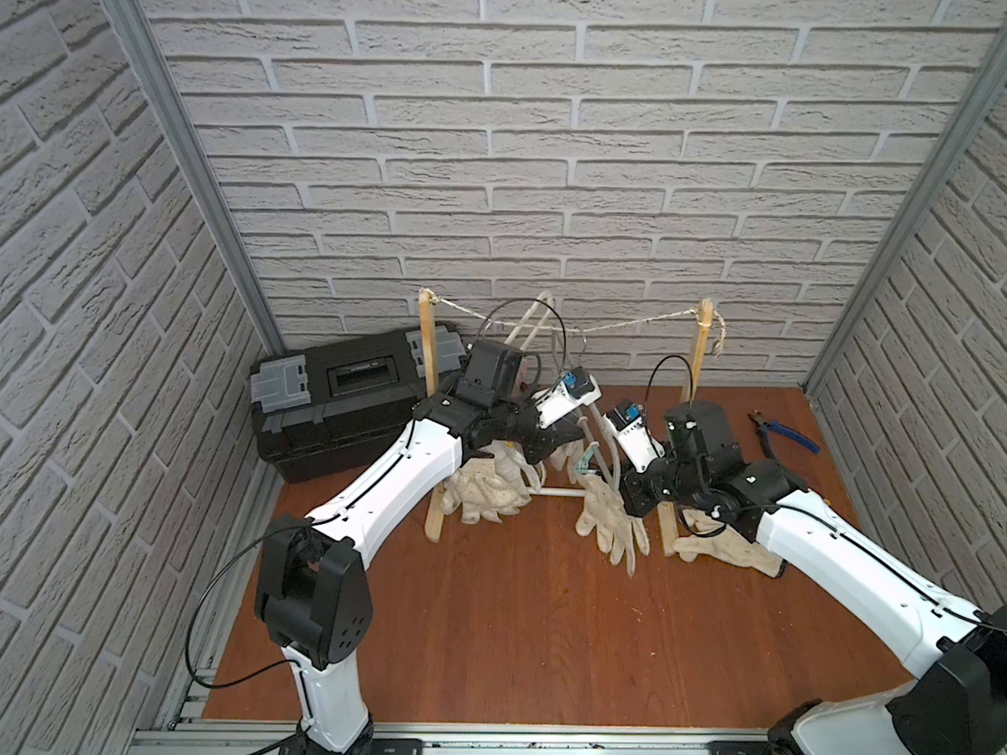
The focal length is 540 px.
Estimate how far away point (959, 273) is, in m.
0.847
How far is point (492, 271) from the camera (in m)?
1.056
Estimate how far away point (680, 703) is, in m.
0.818
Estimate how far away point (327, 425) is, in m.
0.955
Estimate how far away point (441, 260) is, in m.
1.040
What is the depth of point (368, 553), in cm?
50.2
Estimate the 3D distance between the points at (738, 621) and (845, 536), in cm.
44.9
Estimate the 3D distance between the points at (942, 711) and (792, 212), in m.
0.826
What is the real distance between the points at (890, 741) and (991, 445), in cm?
50.7
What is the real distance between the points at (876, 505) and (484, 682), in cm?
80.4
